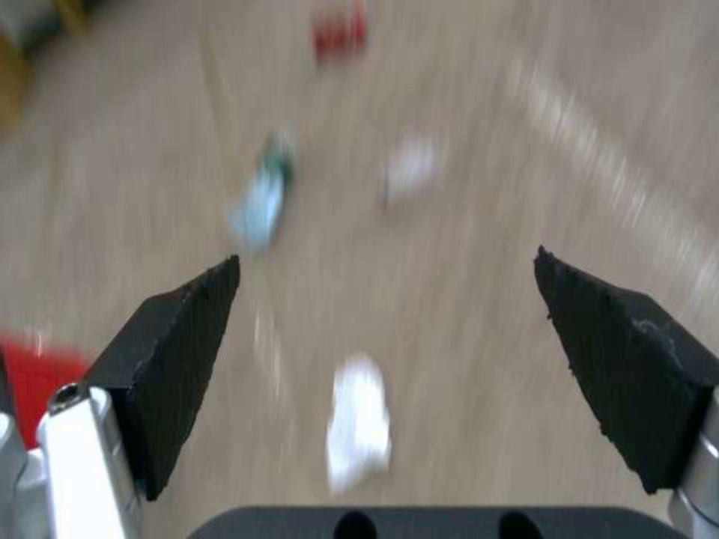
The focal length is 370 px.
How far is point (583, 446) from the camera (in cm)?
38.9
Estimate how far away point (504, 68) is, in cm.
61.0
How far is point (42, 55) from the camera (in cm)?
134.5
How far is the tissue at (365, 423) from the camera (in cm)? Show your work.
Physical span ≈ 8.5 cm
Edge pixels: (327, 425), (389, 423)
Span in the image = √((389 − 327)² + (425 − 423)²) = 62 px
Distance = focal length × physical span ÷ span in the image = 370 × 8.5 ÷ 62 = 50.7 cm
